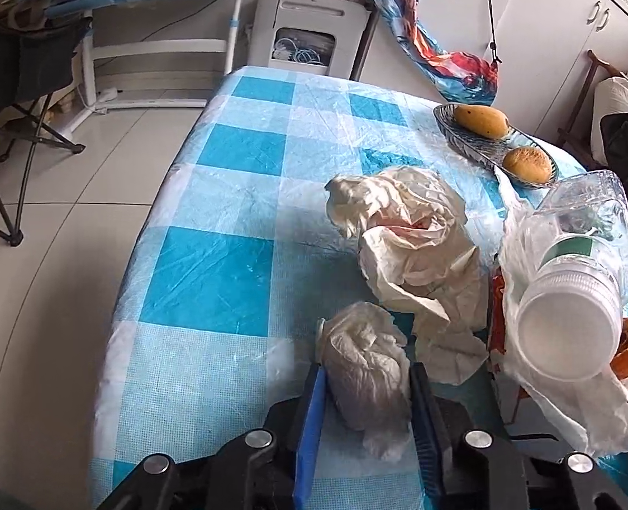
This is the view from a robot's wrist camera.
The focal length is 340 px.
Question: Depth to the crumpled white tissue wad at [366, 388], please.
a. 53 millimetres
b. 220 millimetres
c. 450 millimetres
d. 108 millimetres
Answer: d. 108 millimetres

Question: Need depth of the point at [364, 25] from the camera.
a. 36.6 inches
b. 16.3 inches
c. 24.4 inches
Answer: a. 36.6 inches

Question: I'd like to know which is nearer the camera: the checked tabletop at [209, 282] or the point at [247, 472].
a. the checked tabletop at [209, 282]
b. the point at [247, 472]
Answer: b. the point at [247, 472]

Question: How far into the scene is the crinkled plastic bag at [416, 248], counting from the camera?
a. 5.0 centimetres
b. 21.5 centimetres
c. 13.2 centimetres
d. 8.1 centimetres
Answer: c. 13.2 centimetres

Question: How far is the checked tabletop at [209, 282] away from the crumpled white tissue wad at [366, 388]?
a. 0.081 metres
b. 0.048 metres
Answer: a. 0.081 metres

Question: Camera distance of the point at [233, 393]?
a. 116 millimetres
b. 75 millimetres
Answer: a. 116 millimetres

